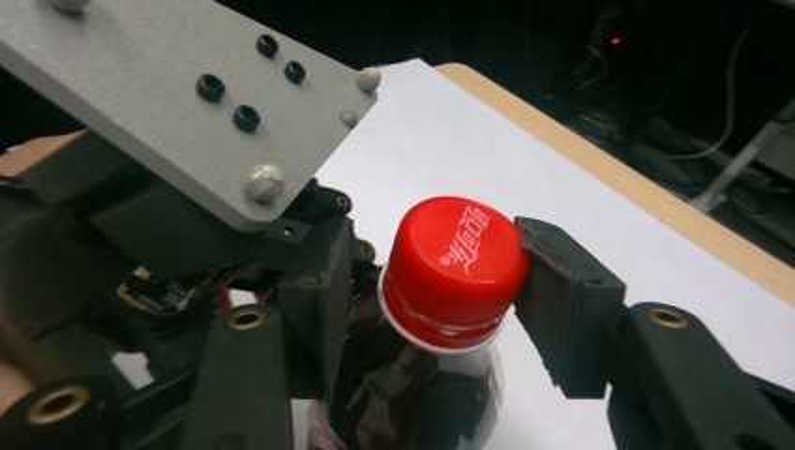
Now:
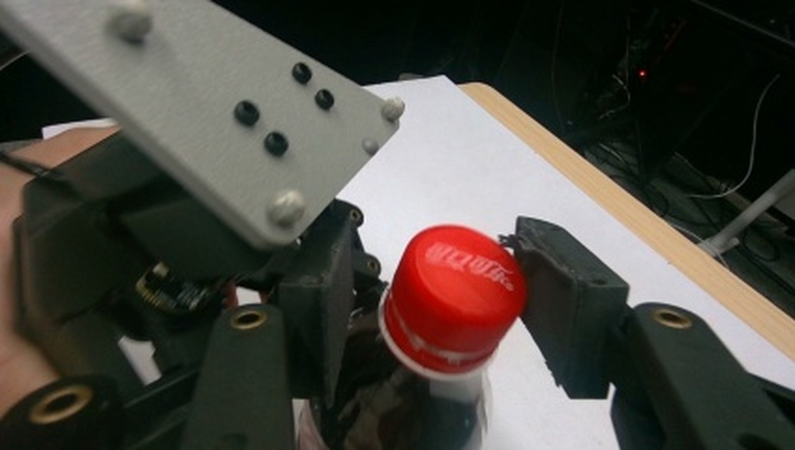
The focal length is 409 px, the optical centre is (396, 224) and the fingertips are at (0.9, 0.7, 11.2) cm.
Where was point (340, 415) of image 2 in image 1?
[349, 404]
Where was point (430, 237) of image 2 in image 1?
[423, 210]
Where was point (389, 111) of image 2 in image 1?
[364, 82]
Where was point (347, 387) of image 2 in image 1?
[353, 375]
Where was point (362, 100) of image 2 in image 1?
[335, 72]
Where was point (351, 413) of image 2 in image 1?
[360, 401]
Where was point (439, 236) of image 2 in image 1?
[432, 208]
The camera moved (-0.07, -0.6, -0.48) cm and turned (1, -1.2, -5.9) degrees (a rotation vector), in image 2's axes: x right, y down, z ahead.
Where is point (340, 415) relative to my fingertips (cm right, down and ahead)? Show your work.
In image 1: (349, 404)
Lens distortion: small
With the camera's turn undone = (349, 404) rotated by (-1, 1.2, 5.9) degrees = (339, 407)
Parallax in y = 407 - 415 = -8 px, too small to triangulate
Estimated depth ~ 12.3 cm
Right of the camera = (x - centre x) * depth / focal length = (340 - 396) * 12.3 / 409 = -1.7 cm
Down from the camera = (y - centre y) * depth / focal length = (415 - 224) * 12.3 / 409 = 5.7 cm
From the fingertips = (right, down, depth) - fingertips = (-1.7, 5.7, 12.3) - (0.9, 0.7, 11.2) = (-2.6, 5.0, 1.1) cm
If I closed now, would that point be between the fingertips? no
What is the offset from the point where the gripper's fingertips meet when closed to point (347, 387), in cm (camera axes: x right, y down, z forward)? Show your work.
In image 1: (353, 375)
Lens distortion: small
With the camera's turn undone = (353, 375) rotated by (-1, 1.2, 5.9) degrees = (346, 378)
Parallax in y = 378 - 387 = -9 px, too small to triangulate
Estimated depth ~ 12.3 cm
Right of the camera = (x - centre x) * depth / focal length = (347 - 396) * 12.3 / 409 = -1.5 cm
Down from the camera = (y - centre y) * depth / focal length = (387 - 224) * 12.3 / 409 = 4.9 cm
From the fingertips = (right, down, depth) - fingertips = (-1.5, 4.9, 12.3) - (0.9, 0.7, 11.2) = (-2.4, 4.2, 1.1) cm
If I closed now, would that point be between the fingertips? no
